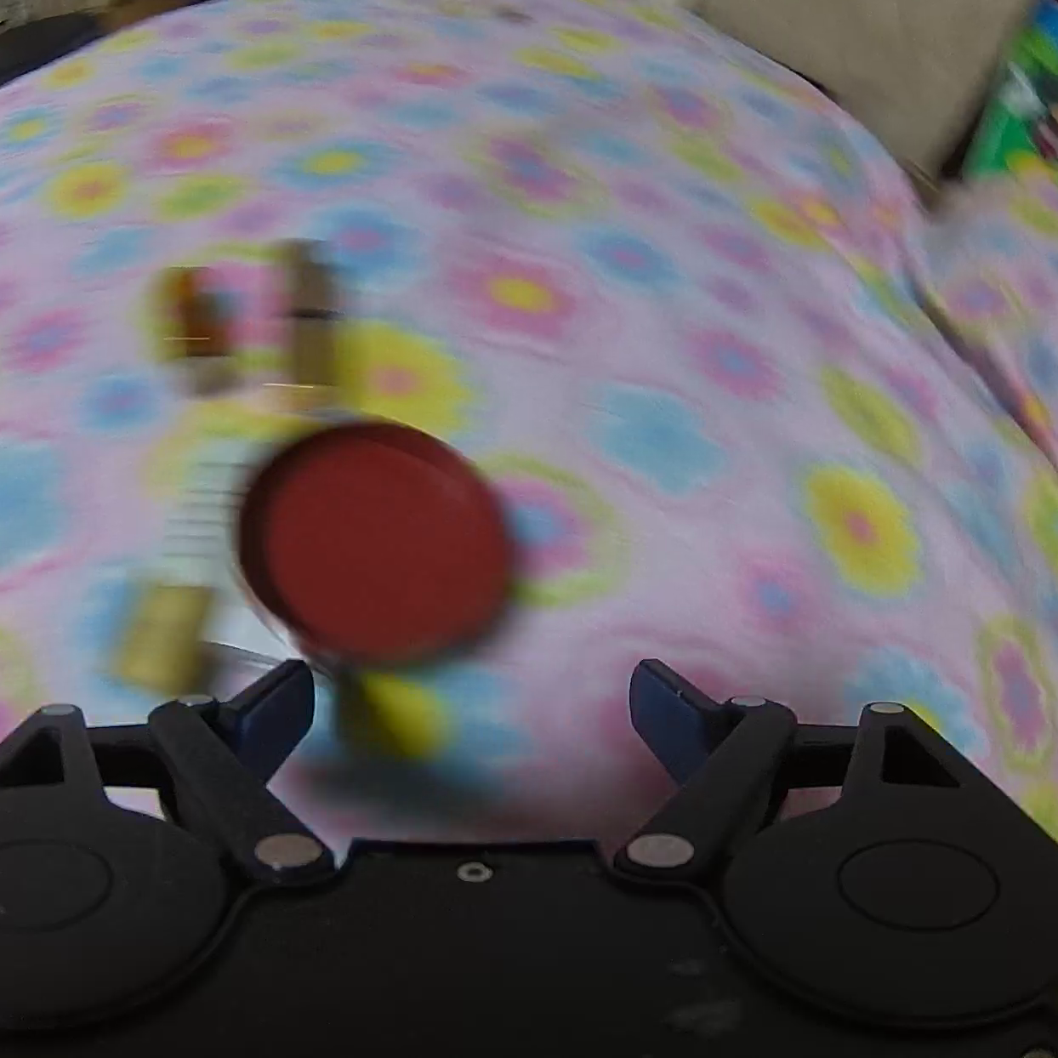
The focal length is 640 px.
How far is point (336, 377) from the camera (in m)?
0.224
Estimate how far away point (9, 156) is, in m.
0.309
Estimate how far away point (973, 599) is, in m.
0.205
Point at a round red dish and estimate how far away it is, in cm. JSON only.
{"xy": [389, 568], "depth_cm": 15.6}
